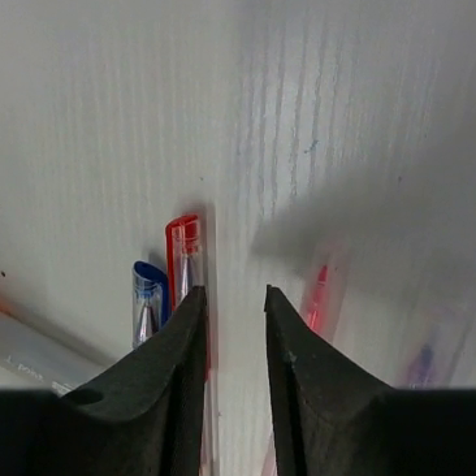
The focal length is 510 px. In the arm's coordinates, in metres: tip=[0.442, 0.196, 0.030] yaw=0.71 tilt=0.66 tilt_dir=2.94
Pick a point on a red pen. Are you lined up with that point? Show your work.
Red pen: pixel (327, 286)
Where the gripper would land, going straight down: (260, 275)
Offset right in the picture ≈ 0.022 m
Offset up in the picture ≈ 0.001 m
Picture right, in the arm's axes = (cos(yaw), sin(yaw)) = (cos(0.71), sin(0.71)) = (0.758, 0.652)
Picture up, in the arm's axes = (-sin(yaw), cos(yaw)) = (-0.652, 0.758)
Move = offset right * picture right + offset up * picture up = 0.022 * (0.758, 0.652) + 0.001 * (-0.652, 0.758) = (0.016, 0.015) m
Goal = tip + move = (0.442, 0.196) + (0.016, 0.015) = (0.458, 0.211) m
Distance to move = sqrt(0.016^2 + 0.015^2) = 0.022 m
Lined up (within 0.02 m)? 0.022 >= 0.02, so no
